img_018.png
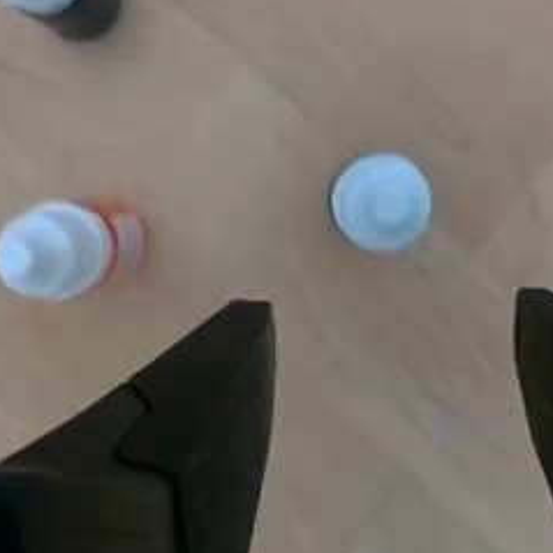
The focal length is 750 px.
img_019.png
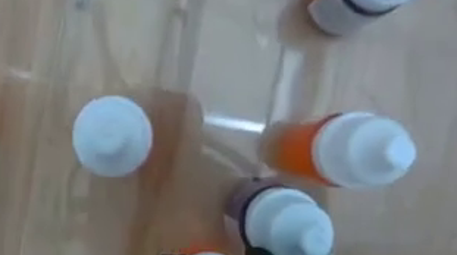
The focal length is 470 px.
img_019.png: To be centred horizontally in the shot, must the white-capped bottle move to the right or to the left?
Right

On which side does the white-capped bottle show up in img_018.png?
Right

